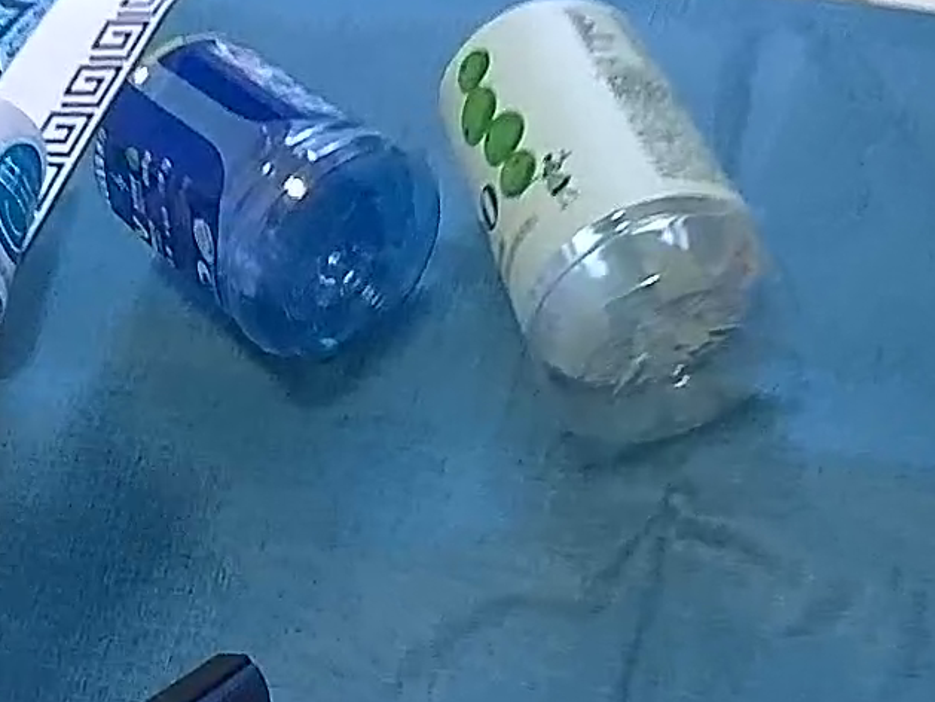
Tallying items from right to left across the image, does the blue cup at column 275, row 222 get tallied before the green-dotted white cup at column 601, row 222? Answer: no
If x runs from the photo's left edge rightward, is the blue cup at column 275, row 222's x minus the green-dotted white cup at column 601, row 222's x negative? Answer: yes
